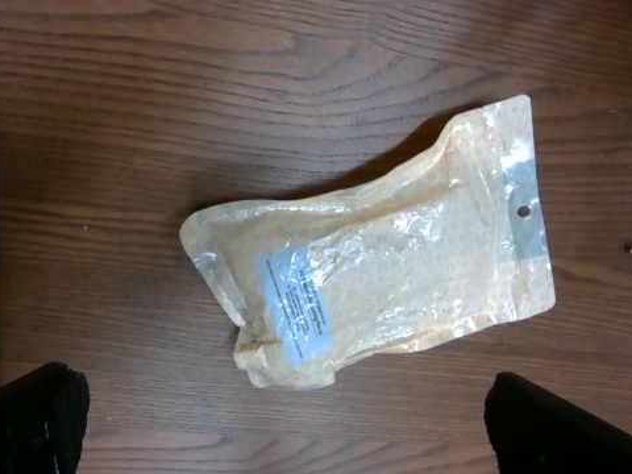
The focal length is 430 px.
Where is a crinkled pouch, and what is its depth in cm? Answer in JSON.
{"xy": [387, 265], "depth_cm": 26.9}
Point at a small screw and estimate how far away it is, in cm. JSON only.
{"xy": [630, 249], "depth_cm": 32.5}
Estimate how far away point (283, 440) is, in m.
0.328
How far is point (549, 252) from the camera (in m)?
0.318
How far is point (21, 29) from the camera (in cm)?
24.4
